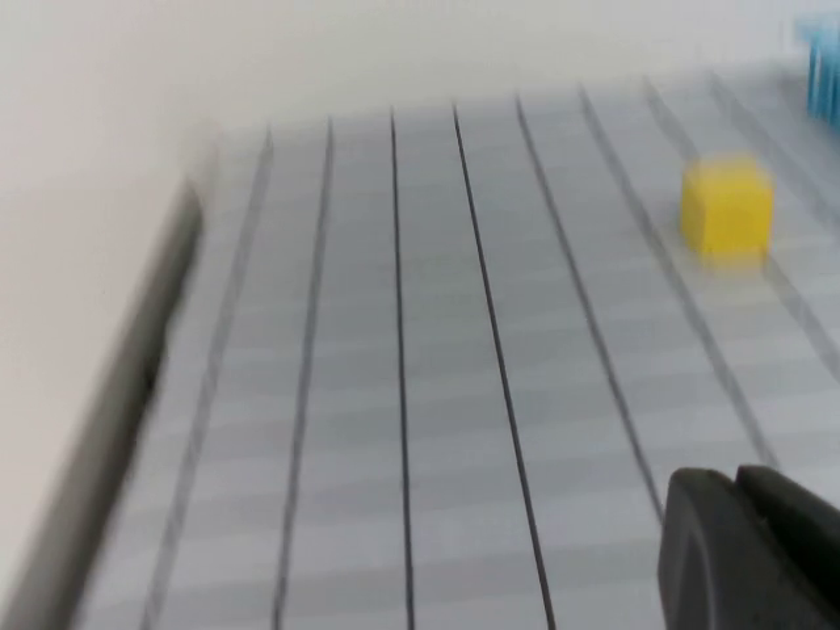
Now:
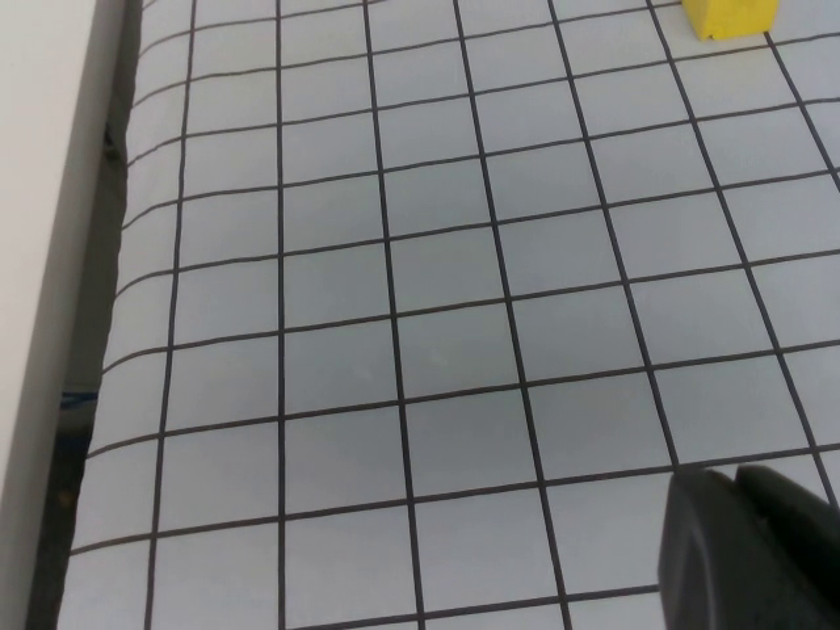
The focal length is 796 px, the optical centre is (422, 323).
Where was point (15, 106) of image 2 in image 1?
[71, 307]
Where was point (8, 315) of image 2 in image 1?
[23, 473]
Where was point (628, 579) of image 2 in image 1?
out of view
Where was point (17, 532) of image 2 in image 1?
out of view
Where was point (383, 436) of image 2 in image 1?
[387, 572]
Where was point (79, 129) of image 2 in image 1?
[126, 327]
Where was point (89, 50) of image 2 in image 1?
[148, 268]
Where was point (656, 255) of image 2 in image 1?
[668, 412]
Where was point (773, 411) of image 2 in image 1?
hidden
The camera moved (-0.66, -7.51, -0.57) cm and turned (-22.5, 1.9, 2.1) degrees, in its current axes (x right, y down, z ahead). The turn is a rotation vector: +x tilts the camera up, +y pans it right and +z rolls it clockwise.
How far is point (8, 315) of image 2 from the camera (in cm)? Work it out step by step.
In image 1: (23, 473)
Lens distortion: small
With the camera's turn undone = (23, 473) rotated by (22.5, -1.9, -2.1) degrees = (-11, 172)
Parallax in y = 172 - 315 = -143 px
Pixels from centre = 172 - 323 = -151 px
Depth = (focal length * move down - pixels from centre * move ahead) / parallax = (796 * (-7.51) - (-151) * (-0.57)) / (-143) = (-5977.96 - 86.07) / (-143) = -6064.03 / (-143) = 42.4 cm
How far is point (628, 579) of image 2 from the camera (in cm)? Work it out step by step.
In image 1: out of view, so can't triangulate
Depth: about 28.7 cm
